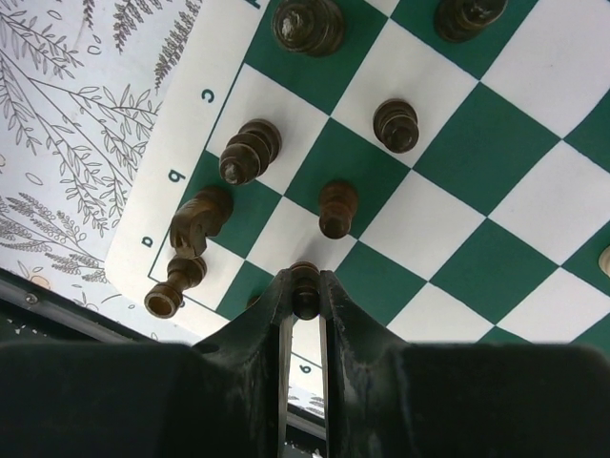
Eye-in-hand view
Prompt: Depth to the point at (248, 146), please. Report lengths in inches.
Response: I'd estimate 4.6 in.

Prompt: please estimate depth for the point at (294, 313)
Report lengths in inches.
Response: Around 5.8 in.

Prompt: How much further from the lens than the point at (262, 89) is the point at (447, 306) (inches)?
Response: Roughly 1.3 in.

Prompt: Compared with the point at (459, 235), is the point at (301, 355) farther from the camera? Yes or no?
Response: Yes

